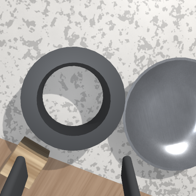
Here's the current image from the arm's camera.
The distance of the bowl near (176, 114) from the spot at (15, 130) is about 20.9 centimetres.
The range from the camera to the bowl near (176, 114) is 27.5 centimetres.
The distance from the camera to the block near (32, 158) is 22.0 centimetres.
The spot at (103, 19) appears at a camera distance of 25.5 centimetres.
Comparing the spot at (55, 140) and the spot at (163, 95), the more distant object is the spot at (163, 95).
